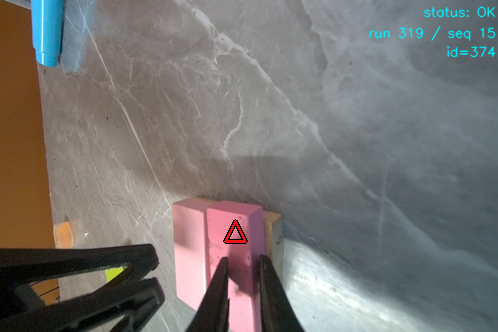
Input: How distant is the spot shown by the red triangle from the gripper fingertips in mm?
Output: 18
